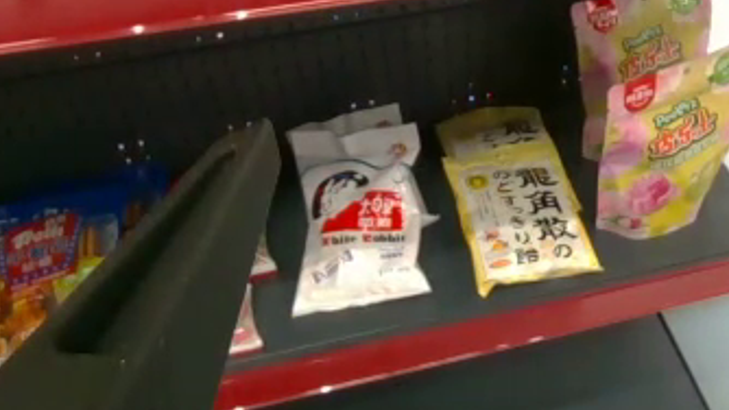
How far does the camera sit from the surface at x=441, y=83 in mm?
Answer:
895
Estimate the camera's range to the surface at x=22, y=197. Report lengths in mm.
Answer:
922
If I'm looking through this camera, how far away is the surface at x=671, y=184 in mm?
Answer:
724
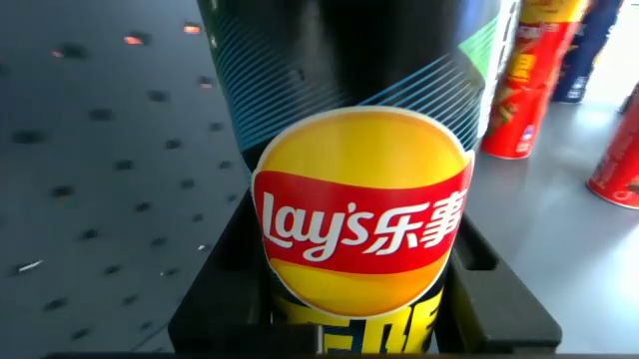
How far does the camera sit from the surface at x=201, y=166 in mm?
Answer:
204
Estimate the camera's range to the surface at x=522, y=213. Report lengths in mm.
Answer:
370
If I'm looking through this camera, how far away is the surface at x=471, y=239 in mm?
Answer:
87
